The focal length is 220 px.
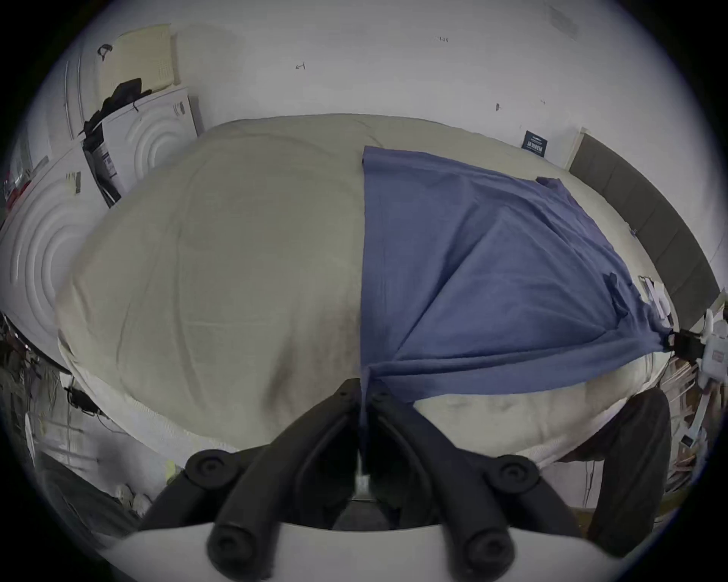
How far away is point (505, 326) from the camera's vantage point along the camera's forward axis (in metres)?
0.177

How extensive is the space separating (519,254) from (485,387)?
168 millimetres

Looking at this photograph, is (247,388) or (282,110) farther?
(282,110)

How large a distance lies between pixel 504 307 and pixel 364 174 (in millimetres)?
268

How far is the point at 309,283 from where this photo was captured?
0.188 m

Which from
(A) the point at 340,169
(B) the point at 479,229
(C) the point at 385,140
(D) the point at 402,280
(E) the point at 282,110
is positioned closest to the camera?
(D) the point at 402,280

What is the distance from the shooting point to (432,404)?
15.0cm

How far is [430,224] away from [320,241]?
0.126 m

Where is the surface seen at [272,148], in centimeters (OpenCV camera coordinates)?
(-21.1, -32.9, 39.4)

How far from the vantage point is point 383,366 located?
15.4 centimetres

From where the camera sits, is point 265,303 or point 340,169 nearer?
point 265,303

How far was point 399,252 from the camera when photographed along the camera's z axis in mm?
213

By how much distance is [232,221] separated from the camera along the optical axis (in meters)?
0.238

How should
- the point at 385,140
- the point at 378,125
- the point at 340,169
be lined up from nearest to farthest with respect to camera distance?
the point at 340,169 < the point at 385,140 < the point at 378,125

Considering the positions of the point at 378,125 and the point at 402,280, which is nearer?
the point at 402,280

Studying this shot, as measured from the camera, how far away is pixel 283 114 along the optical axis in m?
0.786

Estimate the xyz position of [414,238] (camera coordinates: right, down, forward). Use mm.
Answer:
(54, -57, 223)

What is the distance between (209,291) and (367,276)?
0.518ft

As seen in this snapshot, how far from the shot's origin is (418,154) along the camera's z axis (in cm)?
34.2

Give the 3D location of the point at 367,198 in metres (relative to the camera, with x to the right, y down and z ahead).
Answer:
(0.005, -0.121, 0.263)

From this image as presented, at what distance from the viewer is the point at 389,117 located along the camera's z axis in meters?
0.720

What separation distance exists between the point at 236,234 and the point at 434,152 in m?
0.451

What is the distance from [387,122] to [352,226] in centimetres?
67.5
